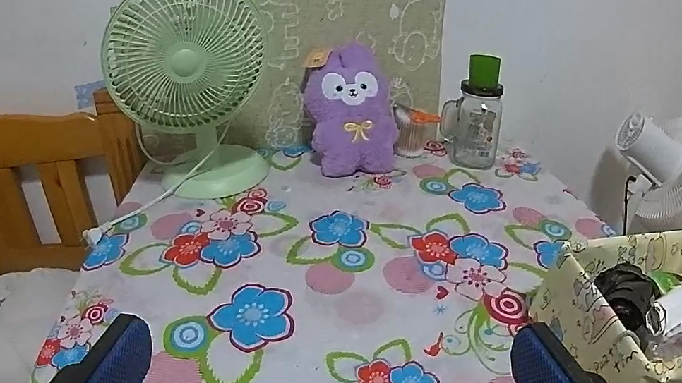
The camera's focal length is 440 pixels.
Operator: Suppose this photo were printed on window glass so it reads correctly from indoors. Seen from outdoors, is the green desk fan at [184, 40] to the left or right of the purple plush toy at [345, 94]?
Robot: Right.
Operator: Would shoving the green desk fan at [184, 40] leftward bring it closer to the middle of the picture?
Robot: No.
